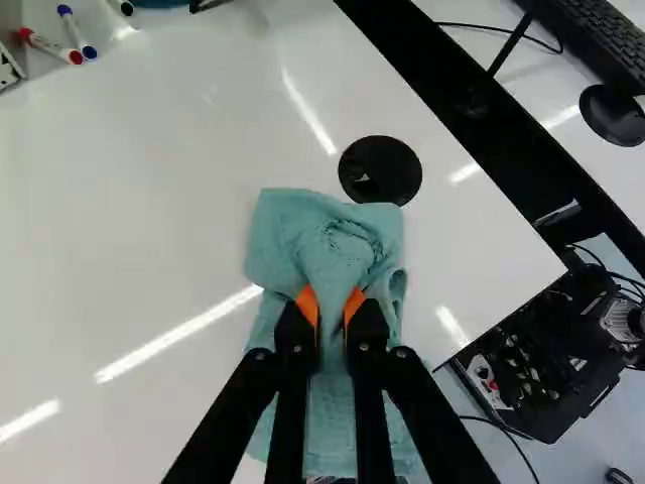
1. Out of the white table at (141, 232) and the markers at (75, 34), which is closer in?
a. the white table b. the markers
a
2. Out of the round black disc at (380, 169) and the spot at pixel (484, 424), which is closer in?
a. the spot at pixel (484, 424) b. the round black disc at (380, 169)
b
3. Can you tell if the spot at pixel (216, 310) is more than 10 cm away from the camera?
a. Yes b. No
a
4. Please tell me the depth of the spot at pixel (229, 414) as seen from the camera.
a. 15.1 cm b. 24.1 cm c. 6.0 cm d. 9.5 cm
d
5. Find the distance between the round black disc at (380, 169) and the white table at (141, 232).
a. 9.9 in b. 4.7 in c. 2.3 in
a
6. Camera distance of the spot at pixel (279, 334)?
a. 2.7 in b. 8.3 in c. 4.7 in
c
